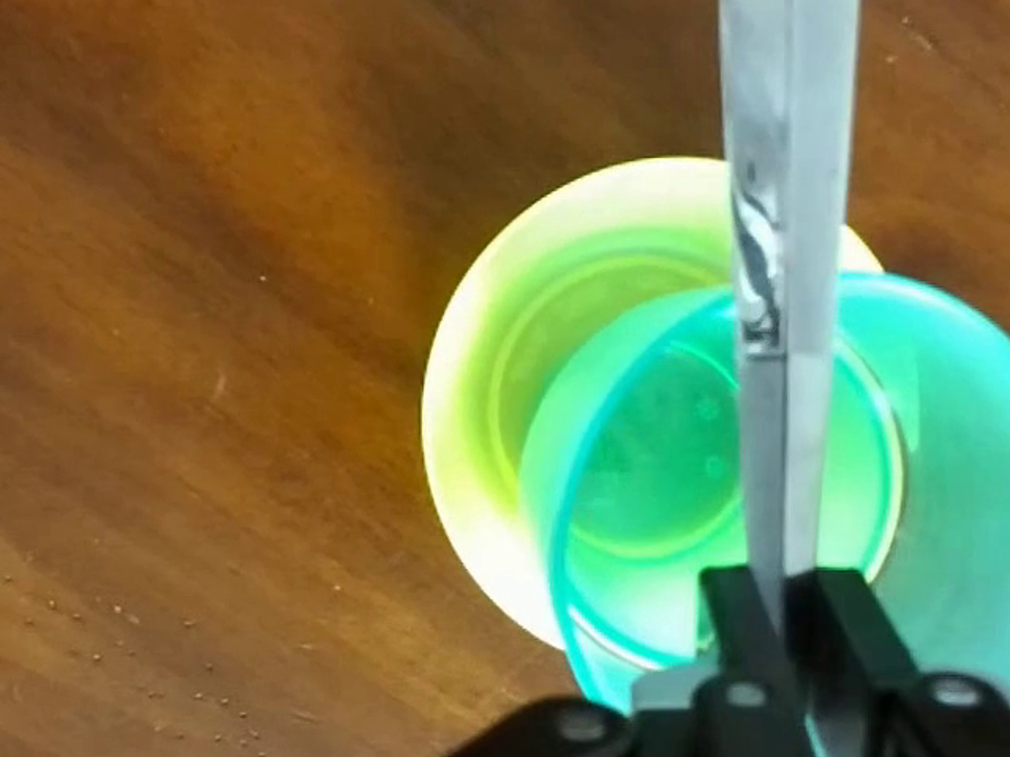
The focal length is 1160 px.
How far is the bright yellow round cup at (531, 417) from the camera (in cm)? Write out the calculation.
Real size ~ 10.5 cm
Edge pixels: (463, 565), (650, 159)
Apparent size = sqrt((650 - 463)**2 + (565 - 159)**2) = 447 px
Distance from the camera = focal length * real size / apparent size = 1160 * 10.5 / 447 = 27.2 cm
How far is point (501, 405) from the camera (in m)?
0.288
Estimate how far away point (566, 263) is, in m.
0.276
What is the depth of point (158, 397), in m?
0.297
